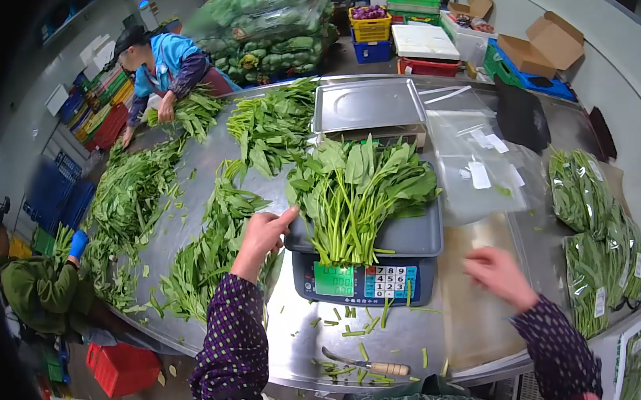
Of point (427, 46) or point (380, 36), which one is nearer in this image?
point (427, 46)

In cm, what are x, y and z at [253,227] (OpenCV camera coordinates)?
(-11.8, 4.6, 41.3)

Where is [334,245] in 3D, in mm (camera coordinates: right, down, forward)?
(25, 85, 446)

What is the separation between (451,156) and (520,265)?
40.4 cm

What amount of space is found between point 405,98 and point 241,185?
62.3 centimetres

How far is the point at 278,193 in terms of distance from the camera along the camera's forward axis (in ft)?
2.54

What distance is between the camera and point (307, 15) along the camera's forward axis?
1725 millimetres

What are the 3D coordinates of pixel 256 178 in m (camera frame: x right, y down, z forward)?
(-0.222, -0.073, 0.820)

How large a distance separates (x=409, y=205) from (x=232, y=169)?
2.042 feet

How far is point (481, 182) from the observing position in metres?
0.62

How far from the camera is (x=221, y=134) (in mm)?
1076

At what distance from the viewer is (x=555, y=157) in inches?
22.79

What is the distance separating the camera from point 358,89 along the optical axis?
785 mm

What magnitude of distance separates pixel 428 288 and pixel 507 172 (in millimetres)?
501

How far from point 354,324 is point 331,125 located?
556 millimetres

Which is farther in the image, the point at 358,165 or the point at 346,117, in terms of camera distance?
the point at 346,117

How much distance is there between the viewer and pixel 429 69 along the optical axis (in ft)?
4.89

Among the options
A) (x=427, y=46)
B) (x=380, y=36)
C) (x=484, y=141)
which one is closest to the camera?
(x=484, y=141)

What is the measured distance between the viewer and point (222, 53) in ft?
6.90

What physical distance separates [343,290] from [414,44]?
5.760 ft

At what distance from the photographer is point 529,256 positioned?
1.661ft

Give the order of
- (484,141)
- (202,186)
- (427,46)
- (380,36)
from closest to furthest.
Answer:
(484,141) < (202,186) < (427,46) < (380,36)
